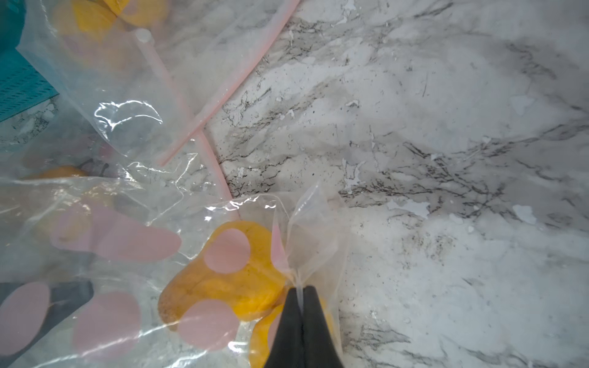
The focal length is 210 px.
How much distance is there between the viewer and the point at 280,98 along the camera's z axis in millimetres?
214

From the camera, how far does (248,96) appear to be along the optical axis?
0.738ft

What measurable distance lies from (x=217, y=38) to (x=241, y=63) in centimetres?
4.7

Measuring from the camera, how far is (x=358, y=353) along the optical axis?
18.0 centimetres

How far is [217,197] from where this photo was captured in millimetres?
225

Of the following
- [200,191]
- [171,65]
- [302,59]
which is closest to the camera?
[302,59]

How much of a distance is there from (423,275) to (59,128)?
50.5 cm

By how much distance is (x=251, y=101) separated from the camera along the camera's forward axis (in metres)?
0.224

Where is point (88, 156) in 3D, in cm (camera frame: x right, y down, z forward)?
(-29.1, -3.5, 28.8)

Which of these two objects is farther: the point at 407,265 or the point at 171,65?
the point at 171,65

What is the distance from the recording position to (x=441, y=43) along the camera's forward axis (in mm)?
176

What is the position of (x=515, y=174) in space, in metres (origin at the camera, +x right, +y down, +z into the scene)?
(0.168, -0.006, 0.157)

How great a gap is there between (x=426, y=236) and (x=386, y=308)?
67 millimetres

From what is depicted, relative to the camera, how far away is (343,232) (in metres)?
0.189

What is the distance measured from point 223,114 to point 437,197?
225mm

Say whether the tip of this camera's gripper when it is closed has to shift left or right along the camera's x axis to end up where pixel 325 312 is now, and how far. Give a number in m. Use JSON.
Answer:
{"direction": "right", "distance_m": 0.024}

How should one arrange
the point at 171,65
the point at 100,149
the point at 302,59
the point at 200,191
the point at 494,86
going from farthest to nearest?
the point at 100,149
the point at 171,65
the point at 200,191
the point at 302,59
the point at 494,86

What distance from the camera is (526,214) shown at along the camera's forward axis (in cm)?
15.4

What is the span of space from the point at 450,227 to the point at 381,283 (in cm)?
7.0

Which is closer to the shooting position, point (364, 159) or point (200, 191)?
point (364, 159)

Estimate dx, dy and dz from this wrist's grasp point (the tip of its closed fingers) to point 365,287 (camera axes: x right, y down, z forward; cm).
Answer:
(6.1, 3.6, 8.6)

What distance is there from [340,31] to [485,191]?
18.3 cm

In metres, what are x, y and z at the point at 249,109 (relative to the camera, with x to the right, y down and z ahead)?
(-0.050, -0.074, 0.223)

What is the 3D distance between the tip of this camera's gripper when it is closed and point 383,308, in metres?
0.121

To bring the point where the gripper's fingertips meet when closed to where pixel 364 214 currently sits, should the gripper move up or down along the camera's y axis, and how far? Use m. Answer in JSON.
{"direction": "up", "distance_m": 0.024}

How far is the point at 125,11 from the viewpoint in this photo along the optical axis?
23.5 cm
